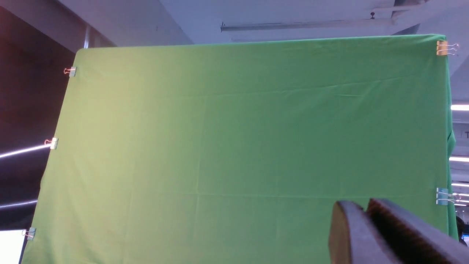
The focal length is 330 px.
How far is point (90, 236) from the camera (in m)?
0.844
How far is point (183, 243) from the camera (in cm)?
77.2
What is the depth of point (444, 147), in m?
0.655
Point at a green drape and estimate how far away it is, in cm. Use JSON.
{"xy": [238, 146], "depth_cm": 78.7}
